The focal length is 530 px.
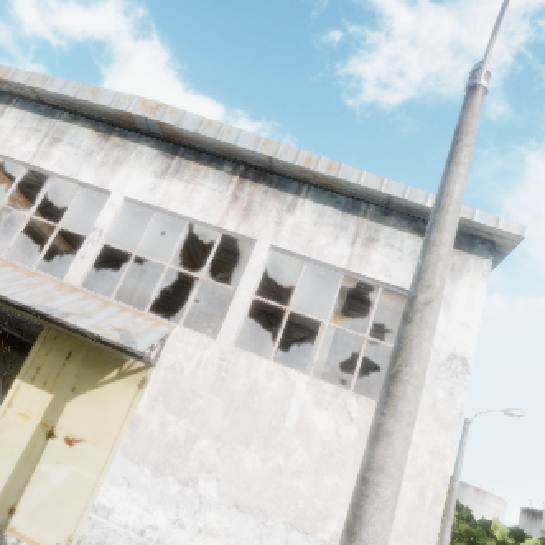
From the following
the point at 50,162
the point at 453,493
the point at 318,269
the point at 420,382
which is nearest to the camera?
the point at 420,382

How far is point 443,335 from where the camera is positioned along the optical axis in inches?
480

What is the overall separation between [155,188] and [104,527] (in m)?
7.64

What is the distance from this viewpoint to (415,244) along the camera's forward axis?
12.9m

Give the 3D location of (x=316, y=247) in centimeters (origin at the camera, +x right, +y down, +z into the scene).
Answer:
(107, -66, 1292)

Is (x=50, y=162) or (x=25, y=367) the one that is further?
(x=50, y=162)

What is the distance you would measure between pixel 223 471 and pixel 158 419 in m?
1.72

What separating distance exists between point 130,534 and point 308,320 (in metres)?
15.5

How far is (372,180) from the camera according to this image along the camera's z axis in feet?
42.0

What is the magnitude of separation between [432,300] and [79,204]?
1951 cm

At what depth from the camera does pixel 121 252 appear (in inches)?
1062

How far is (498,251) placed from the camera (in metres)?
13.3

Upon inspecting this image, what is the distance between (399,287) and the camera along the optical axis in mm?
12565

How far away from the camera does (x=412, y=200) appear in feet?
41.4

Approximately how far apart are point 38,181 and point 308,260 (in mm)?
13962

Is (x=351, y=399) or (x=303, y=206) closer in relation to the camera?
(x=351, y=399)

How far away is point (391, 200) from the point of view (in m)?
12.9

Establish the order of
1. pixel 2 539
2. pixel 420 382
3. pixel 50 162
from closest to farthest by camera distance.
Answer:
pixel 420 382 < pixel 2 539 < pixel 50 162

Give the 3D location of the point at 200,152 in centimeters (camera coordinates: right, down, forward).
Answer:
(-200, -336, 1414)

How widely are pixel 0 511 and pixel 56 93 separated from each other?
33.5 ft

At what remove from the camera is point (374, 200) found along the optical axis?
13188 millimetres

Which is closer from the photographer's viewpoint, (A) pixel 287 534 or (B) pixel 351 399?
(A) pixel 287 534

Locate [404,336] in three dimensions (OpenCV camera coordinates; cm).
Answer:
(135, 63, 568)
